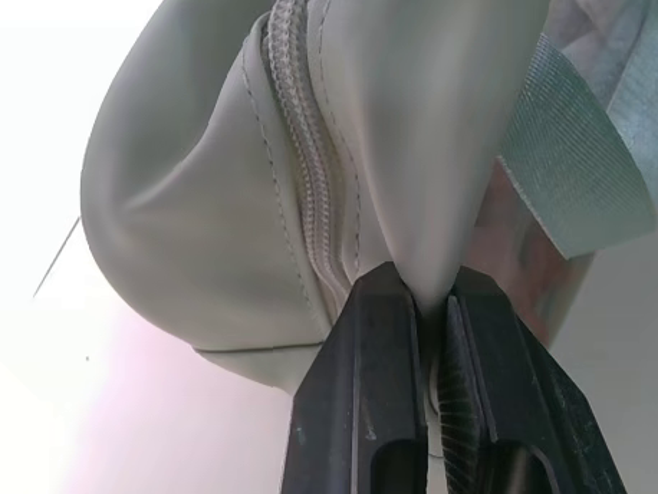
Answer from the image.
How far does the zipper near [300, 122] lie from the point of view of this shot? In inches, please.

3.8 inches

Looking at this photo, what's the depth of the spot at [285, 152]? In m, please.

0.100 meters

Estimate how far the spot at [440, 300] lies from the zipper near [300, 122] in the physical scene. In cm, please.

3.9 centimeters

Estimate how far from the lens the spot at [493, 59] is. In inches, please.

3.1 inches

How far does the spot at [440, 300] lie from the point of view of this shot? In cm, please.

8.1 centimeters

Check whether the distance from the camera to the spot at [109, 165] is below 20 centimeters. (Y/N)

Y

